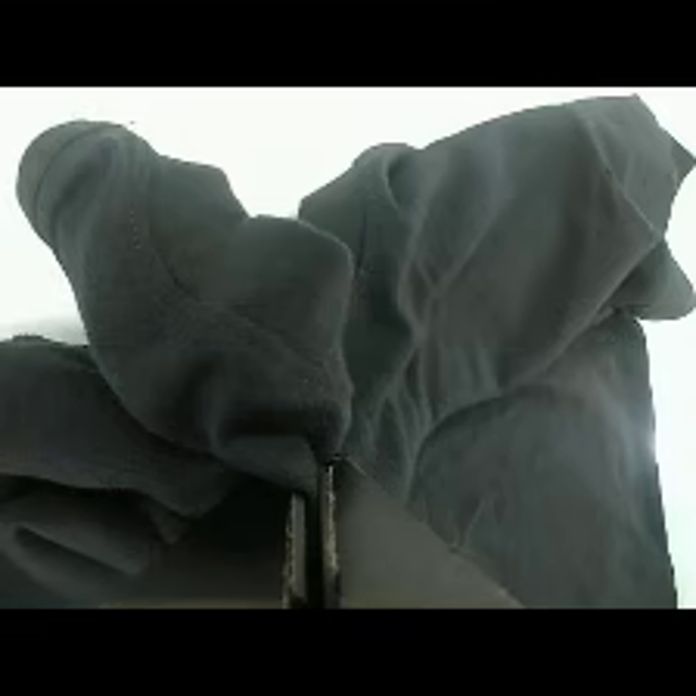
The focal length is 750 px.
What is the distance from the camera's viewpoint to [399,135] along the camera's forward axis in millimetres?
325

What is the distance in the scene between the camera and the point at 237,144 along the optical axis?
27.0 centimetres

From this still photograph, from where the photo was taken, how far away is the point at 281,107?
0.926 feet

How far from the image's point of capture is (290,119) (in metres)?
0.285

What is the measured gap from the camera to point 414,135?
0.331 metres

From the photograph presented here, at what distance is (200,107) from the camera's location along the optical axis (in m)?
0.259
